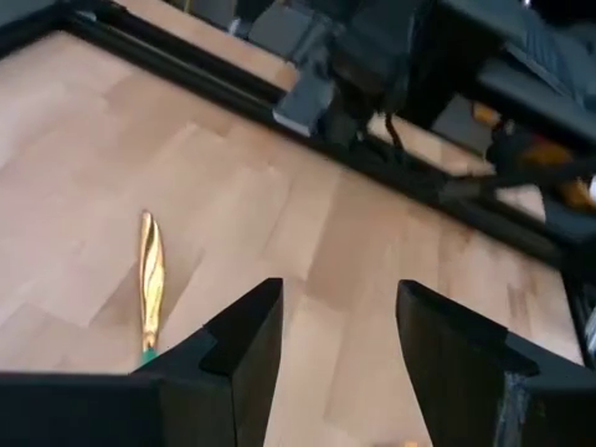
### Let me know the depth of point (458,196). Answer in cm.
Roughly 53.4 centimetres.

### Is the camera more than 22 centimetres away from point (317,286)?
Yes.

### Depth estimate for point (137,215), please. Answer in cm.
Roughly 35.8 centimetres.

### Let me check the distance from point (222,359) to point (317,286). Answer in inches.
Roughly 12.7 inches.

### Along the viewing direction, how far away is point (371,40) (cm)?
Roughly 41.9 centimetres.

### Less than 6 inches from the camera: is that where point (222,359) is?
Yes.

